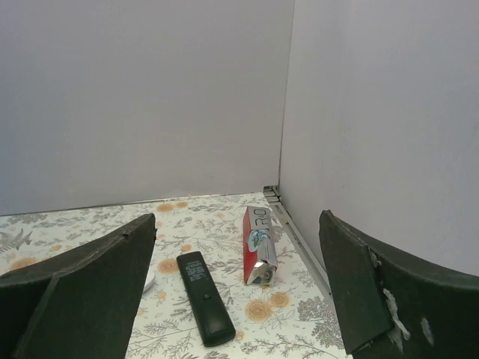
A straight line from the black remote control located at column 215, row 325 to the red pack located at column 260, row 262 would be 12.3 cm long.
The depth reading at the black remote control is 39.8 cm.
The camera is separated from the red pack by 47.8 cm.
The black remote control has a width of 4.3 cm.
